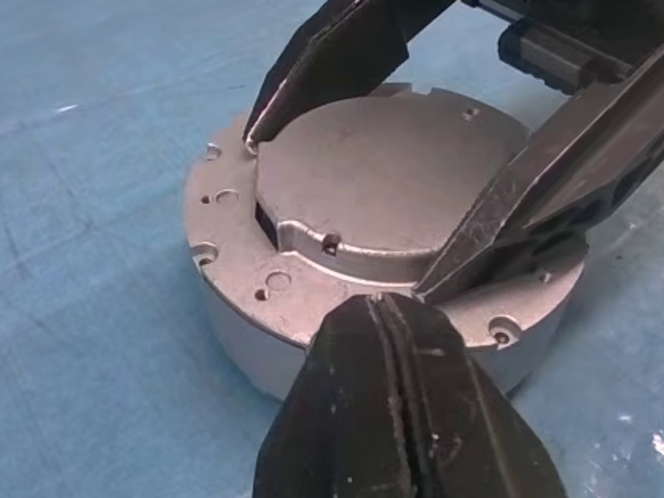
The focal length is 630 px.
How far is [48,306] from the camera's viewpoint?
6.93 inches

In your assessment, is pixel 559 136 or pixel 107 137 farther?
pixel 107 137

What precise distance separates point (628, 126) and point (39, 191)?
0.588 ft

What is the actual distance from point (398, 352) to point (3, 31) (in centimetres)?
29.3

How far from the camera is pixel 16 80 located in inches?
10.30

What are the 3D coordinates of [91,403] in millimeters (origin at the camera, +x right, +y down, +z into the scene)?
(-60, 39, 154)

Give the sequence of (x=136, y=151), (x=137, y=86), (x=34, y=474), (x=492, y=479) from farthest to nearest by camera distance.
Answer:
(x=137, y=86)
(x=136, y=151)
(x=34, y=474)
(x=492, y=479)

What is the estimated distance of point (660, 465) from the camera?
0.14m

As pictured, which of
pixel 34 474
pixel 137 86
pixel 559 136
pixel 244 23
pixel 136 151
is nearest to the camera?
pixel 559 136

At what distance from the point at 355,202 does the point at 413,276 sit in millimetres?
20

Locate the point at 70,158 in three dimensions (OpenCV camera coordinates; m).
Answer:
(-0.094, -0.033, 0.224)

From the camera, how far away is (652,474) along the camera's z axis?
14.2 cm

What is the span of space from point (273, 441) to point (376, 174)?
8.0 cm

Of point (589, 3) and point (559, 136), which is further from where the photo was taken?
point (589, 3)

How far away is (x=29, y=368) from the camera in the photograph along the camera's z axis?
0.16 meters

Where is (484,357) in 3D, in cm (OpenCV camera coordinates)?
(3.0, 2.1, 12.4)

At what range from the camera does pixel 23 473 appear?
14.2cm

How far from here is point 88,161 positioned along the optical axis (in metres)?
0.22

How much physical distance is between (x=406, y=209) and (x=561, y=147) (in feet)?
0.10

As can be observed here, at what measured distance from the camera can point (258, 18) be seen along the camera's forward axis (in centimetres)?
29.5

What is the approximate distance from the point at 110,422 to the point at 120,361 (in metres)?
0.02

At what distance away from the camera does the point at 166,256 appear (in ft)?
0.62

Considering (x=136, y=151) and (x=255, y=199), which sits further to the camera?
(x=136, y=151)
